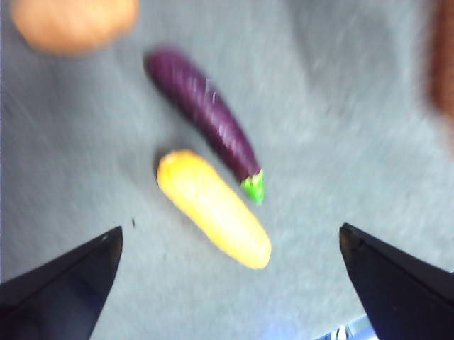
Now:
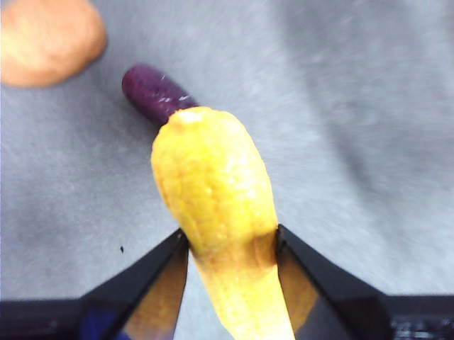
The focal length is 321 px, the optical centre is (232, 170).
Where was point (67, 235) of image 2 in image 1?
[83, 204]
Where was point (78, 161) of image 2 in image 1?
[97, 131]
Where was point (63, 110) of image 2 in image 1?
[84, 79]
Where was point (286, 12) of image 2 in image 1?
[293, 18]
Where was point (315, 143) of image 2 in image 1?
[309, 142]
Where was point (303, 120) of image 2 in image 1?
[300, 120]
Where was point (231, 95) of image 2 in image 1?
[241, 87]
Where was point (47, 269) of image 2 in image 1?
[60, 236]
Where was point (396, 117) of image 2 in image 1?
[374, 129]
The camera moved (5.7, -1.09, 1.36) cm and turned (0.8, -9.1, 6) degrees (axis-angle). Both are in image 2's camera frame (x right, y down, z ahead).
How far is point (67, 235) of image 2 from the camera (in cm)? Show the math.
In image 1: (83, 204)
Lens distortion: small
With the camera's turn undone = (83, 204) rotated by (-0.8, 9.1, -6) degrees = (145, 218)
Disparity in x = 145 - 67 = 78 px
Pixels from centre = 145 - 232 = -87 px
Depth = (focal length * move right - pixels from centre * move ahead) / disparity = (321 * 5.7 - (-87) * 1.36) / 78 = (1829.7 - (-118.32)) / 78 = 1948.02 / 78 = 25.0 cm
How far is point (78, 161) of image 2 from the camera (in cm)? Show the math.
In image 1: (97, 131)
Lens distortion: small
With the camera's turn undone = (97, 131) rotated by (-0.8, 9.1, -6) degrees = (151, 148)
Disparity in x = 151 - 78 = 73 px
Pixels from centre = 151 - 232 = -81 px
Depth = (focal length * move right - pixels from centre * move ahead) / disparity = (321 * 5.7 - (-81) * 1.36) / 73 = (1829.7 - (-110.16)) / 73 = 1939.86 / 73 = 26.6 cm
